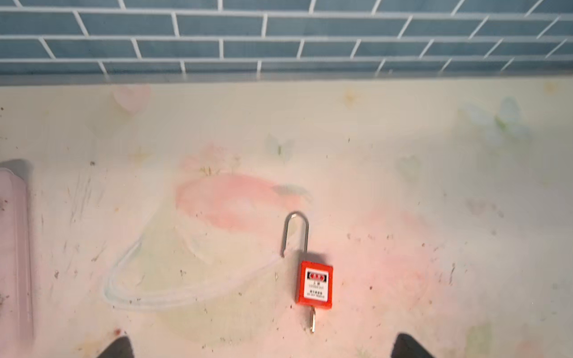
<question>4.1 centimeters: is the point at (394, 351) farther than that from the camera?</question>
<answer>yes</answer>
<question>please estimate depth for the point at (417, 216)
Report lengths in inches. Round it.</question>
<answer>About 17 inches.</answer>
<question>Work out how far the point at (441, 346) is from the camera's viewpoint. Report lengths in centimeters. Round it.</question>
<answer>The point at (441, 346) sits about 37 centimeters away.</answer>
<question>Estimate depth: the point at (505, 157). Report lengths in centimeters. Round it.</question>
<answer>I'd say 50 centimeters.</answer>
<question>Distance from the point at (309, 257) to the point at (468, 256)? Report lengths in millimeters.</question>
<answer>Just about 216 millimeters.</answer>
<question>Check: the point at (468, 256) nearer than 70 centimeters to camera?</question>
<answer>yes</answer>
